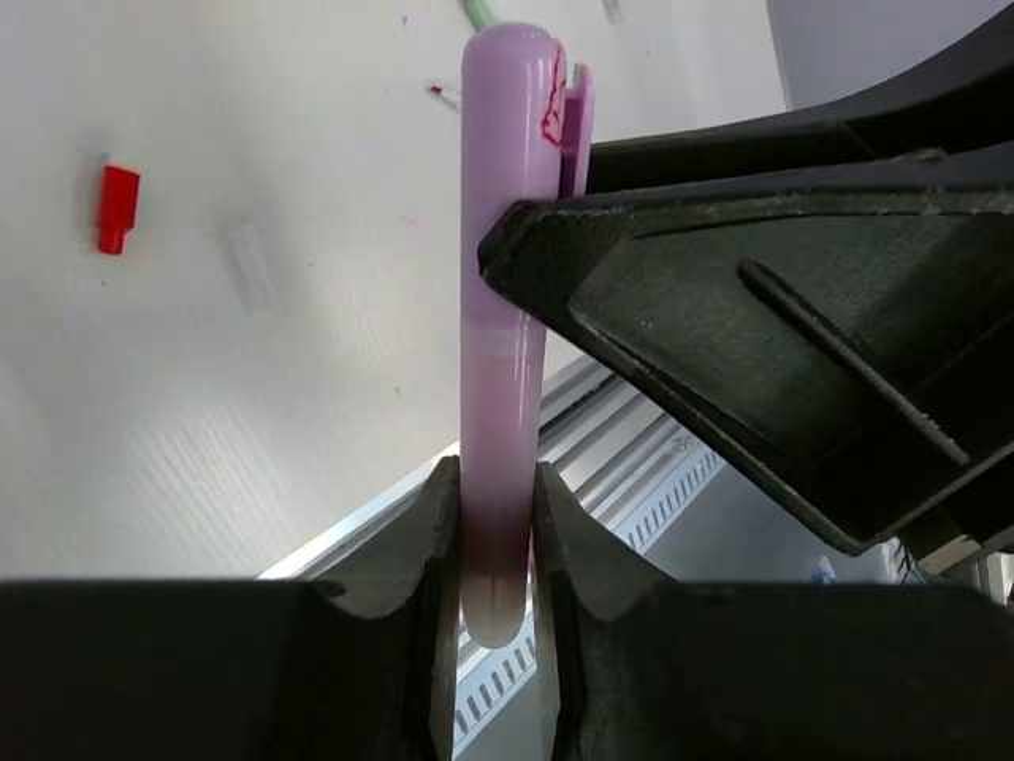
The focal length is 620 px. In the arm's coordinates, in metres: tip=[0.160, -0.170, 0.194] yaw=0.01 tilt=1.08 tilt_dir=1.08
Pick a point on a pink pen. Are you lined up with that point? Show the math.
Pink pen: at (515, 95)
Going straight down, the gripper lands at: (501, 466)
Offset right in the picture ≈ -0.046 m, ignoring height (the point only appears right of the landing spot because of the viewpoint)
Offset up in the picture ≈ 0.054 m
Picture right, in the arm's axes = (cos(yaw), sin(yaw)) = (cos(0.01), sin(0.01)) = (1.000, 0.010)
Picture up, in the arm's axes = (-sin(yaw), cos(yaw)) = (-0.010, 1.000)
Move = offset right × picture right + offset up × picture up = -0.046 × (1.000, 0.010) + 0.054 × (-0.010, 1.000) = (-0.047, 0.054) m
New position = tip + move = (0.160, -0.170) + (-0.047, 0.054) = (0.113, -0.116) m
Length of the move = √((-0.047)² + 0.054²) = 0.072 m
Lined up (within 0.02 m)? 0.072 ≥ 0.02, so no
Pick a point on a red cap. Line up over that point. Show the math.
Red cap: at (118, 205)
Going straight down, the gripper lands at: (501, 466)
Offset right in the picture ≈ -0.054 m
Offset up in the picture ≈ 0.092 m
Picture right, in the arm's axes = (cos(yaw), sin(yaw)) = (cos(0.01), sin(0.01)) = (1.000, 0.010)
Picture up, in the arm's axes = (-sin(yaw), cos(yaw)) = (-0.010, 1.000)
Move = offset right × picture right + offset up × picture up = -0.054 × (1.000, 0.010) + 0.092 × (-0.010, 1.000) = (-0.055, 0.091) m
New position = tip + move = (0.160, -0.170) + (-0.055, 0.091) = (0.105, -0.079) m
Length of the move = √((-0.055)² + 0.091²) = 0.106 m
Lined up already (within 0.02 m)? 0.106 ≥ 0.02, so no
